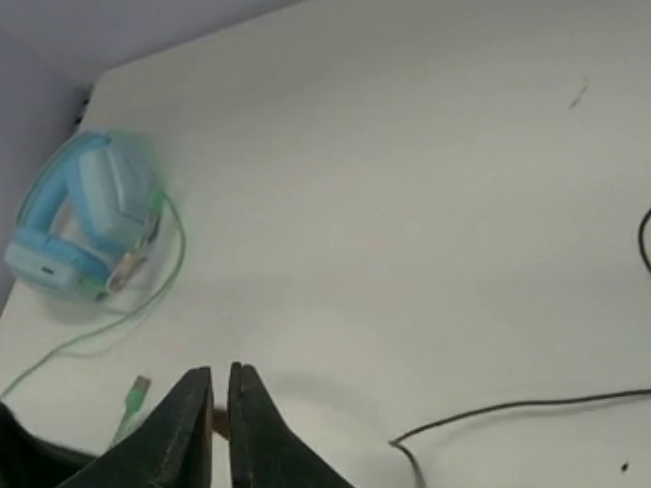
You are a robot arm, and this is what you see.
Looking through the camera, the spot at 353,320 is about 52.8cm away.
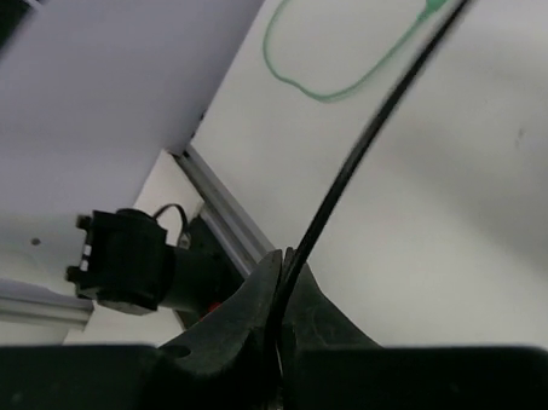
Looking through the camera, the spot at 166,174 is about 68.6cm away.
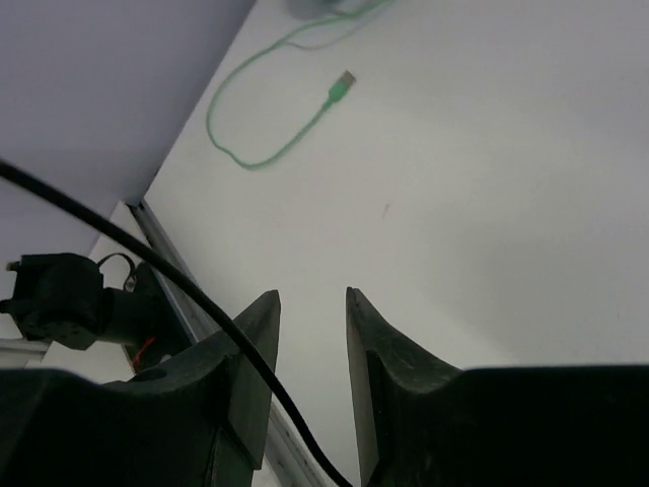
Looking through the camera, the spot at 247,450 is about 8.9cm away.
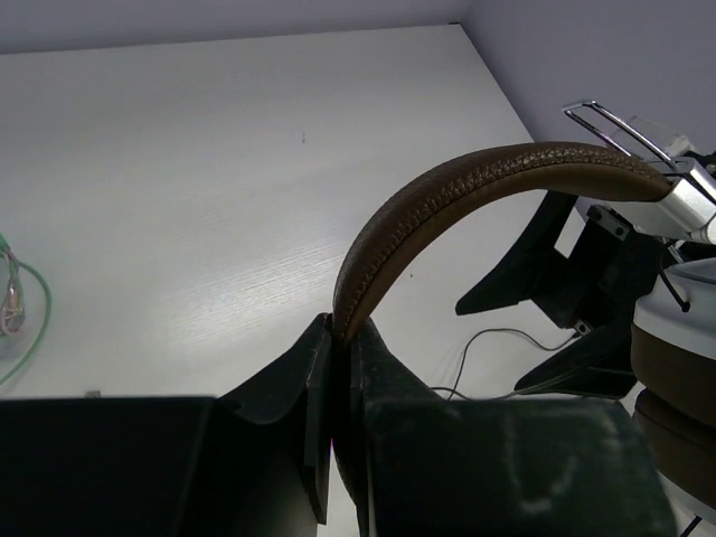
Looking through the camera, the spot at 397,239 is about 11.6cm away.
